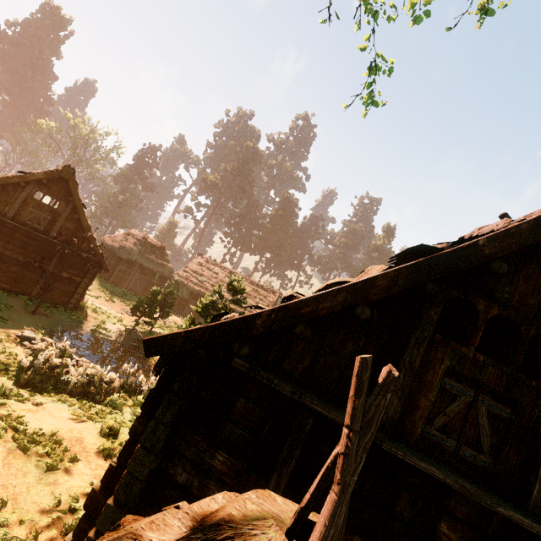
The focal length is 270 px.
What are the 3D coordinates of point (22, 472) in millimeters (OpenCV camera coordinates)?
(-4310, 3517, 4699)

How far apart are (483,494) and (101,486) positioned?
507 centimetres

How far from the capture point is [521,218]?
438 centimetres

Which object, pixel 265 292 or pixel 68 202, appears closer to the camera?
pixel 68 202

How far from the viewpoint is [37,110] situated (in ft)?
209

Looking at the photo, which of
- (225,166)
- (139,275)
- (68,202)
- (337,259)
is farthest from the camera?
(337,259)

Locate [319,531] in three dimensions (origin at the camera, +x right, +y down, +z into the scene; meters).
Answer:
(0.22, 1.16, 1.21)

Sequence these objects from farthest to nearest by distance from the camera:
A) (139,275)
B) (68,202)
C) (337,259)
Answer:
(337,259) > (139,275) > (68,202)

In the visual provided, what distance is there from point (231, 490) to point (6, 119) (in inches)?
3497

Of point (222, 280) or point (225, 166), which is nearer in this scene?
point (222, 280)

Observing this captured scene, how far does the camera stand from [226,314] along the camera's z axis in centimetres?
451

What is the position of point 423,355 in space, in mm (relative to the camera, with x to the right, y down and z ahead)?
(2349, 1300, 4141)

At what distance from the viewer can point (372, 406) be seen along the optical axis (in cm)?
135

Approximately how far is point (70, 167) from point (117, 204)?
45.7 meters

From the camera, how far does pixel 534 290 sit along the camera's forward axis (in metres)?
4.20

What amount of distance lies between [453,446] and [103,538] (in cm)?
437

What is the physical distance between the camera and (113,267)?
93.8ft

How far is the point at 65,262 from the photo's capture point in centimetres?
1698

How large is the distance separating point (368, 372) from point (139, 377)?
11935mm

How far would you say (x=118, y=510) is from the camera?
3480mm

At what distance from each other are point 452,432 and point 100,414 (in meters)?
8.94

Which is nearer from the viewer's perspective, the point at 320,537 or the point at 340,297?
the point at 320,537

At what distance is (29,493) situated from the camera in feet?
14.7
